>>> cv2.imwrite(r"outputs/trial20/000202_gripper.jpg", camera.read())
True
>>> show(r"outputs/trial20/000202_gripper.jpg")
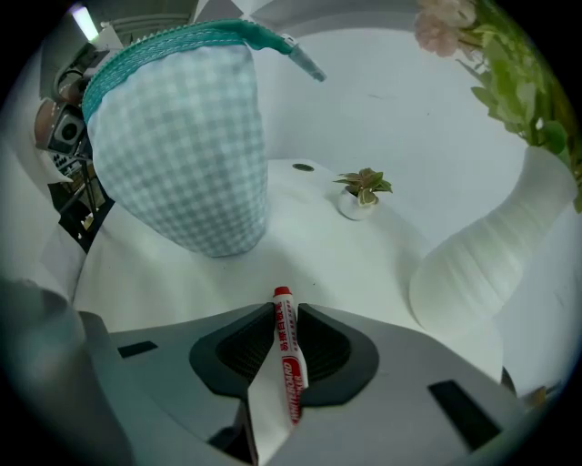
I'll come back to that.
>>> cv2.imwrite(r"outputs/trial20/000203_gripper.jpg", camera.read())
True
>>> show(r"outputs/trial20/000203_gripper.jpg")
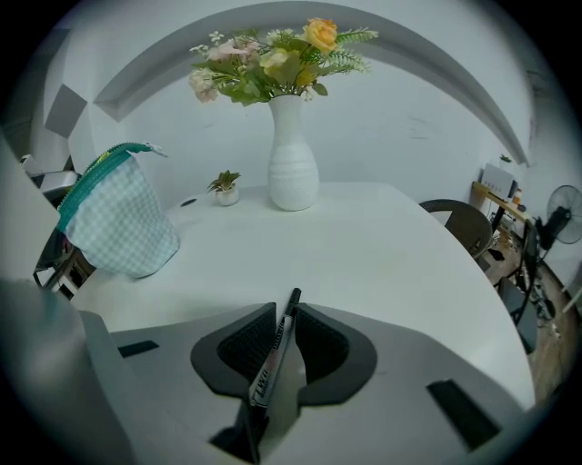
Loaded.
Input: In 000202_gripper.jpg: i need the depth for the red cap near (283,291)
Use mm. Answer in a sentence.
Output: From the lens, the red cap near (283,291) is about 113mm away.
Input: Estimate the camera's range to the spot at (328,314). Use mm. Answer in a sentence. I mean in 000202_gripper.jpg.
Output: Seen from the camera, the spot at (328,314) lies at a depth of 86mm.
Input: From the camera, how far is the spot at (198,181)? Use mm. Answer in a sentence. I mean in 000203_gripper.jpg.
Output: The camera depth at the spot at (198,181) is 577mm.
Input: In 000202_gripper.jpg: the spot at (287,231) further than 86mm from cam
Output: Yes.
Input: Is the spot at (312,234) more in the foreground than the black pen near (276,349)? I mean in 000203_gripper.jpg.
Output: No.
